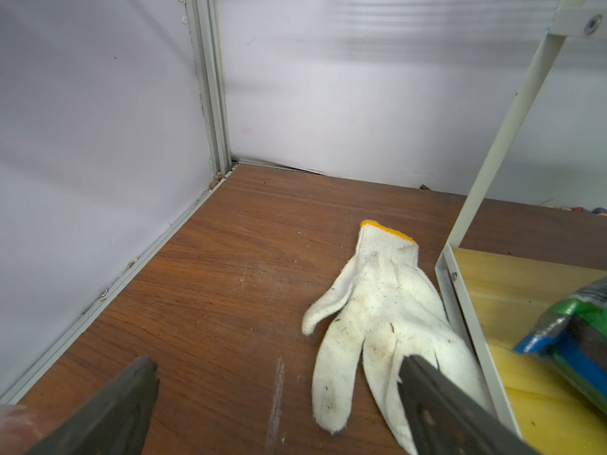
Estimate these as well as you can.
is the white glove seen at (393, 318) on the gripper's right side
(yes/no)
Yes
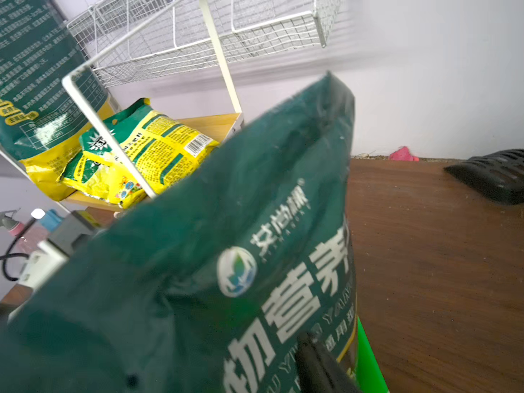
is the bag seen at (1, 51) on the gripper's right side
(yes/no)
No
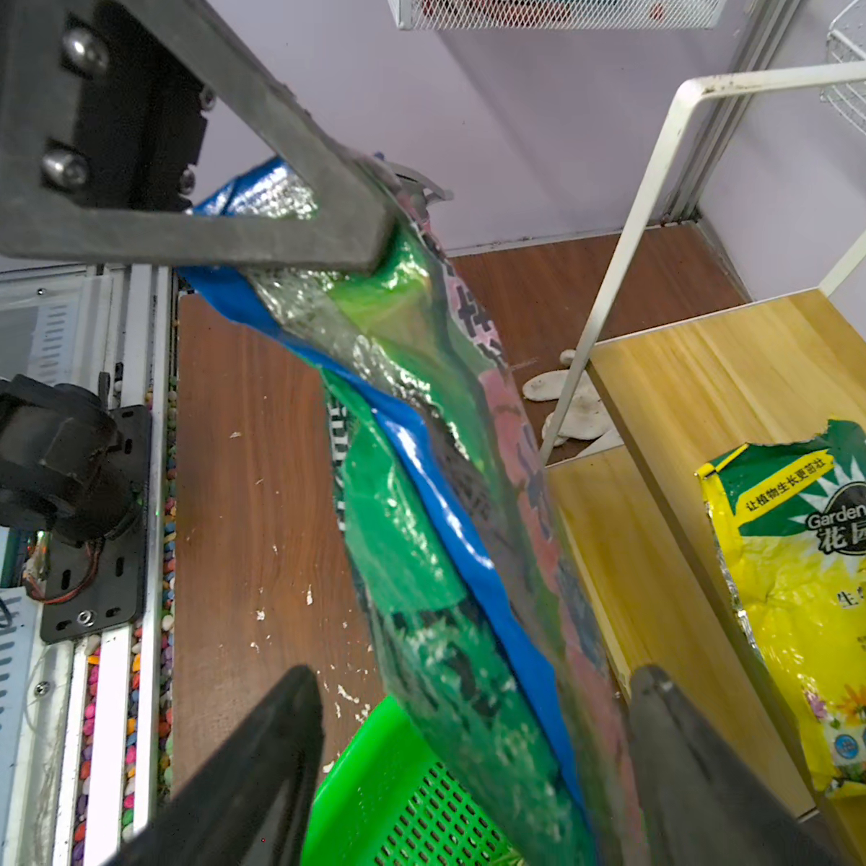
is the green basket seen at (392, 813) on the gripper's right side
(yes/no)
No
